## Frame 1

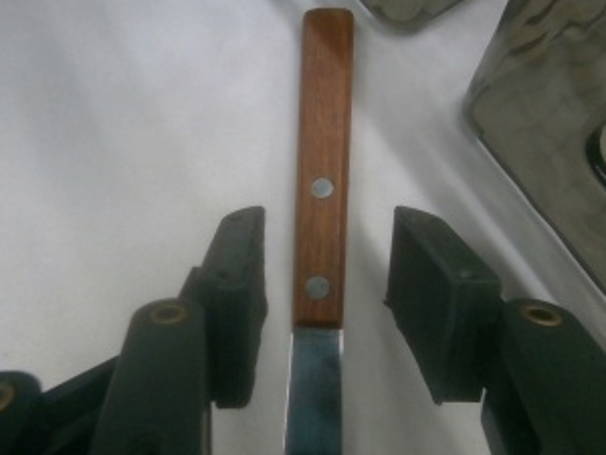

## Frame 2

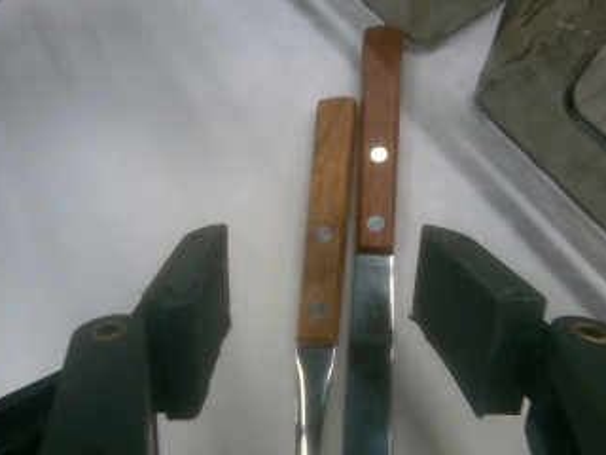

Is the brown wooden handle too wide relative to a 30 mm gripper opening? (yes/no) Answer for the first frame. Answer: No
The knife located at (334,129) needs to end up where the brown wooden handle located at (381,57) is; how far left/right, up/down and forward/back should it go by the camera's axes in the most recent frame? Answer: Right 20 mm, up 31 mm, forward 6 mm
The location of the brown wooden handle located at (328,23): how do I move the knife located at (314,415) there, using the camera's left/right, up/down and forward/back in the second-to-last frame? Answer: Right 6 mm, up 107 mm, forward 27 mm
